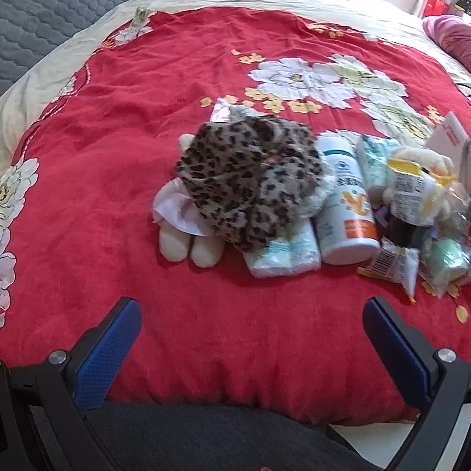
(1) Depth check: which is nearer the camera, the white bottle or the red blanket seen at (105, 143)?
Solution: white bottle
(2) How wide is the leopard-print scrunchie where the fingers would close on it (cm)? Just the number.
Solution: 9.9
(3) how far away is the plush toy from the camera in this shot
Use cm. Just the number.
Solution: 19.5
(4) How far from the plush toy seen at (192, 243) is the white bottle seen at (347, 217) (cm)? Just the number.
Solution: 11.7
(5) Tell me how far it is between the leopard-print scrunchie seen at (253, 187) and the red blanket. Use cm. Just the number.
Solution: 20.2
